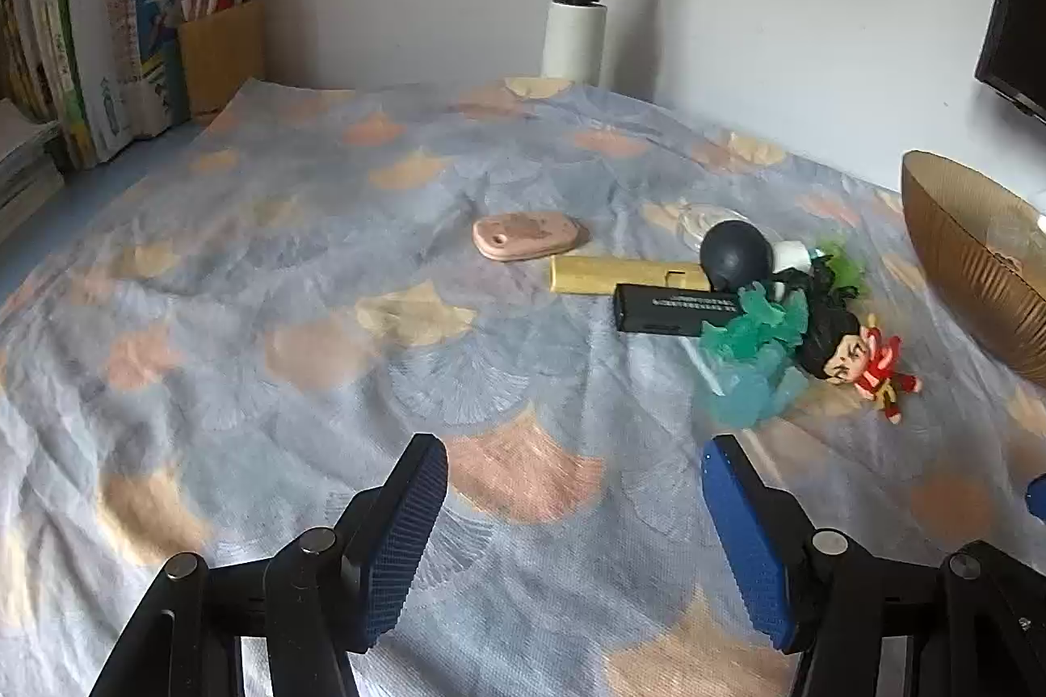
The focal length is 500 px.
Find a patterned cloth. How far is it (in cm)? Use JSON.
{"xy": [253, 277], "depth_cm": 22.3}
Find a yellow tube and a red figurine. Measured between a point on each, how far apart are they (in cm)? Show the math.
Yellow tube: pixel (616, 275), depth ~ 24.1 cm
Red figurine: pixel (867, 362), depth ~ 19.4 cm
Gap in the image plane ~ 11.7 cm
Depth gap = 24.1 - 19.4 = 4.7 cm
Straight-line distance = sqrt(gap in the image plane**2 + depth gap**2) = sqrt(11.7**2 + 4.7**2) = 12.6 cm
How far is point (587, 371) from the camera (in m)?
0.20
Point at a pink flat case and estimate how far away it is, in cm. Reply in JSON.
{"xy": [529, 234], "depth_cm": 26.0}
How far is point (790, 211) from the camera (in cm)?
34.5
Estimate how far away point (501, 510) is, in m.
0.15
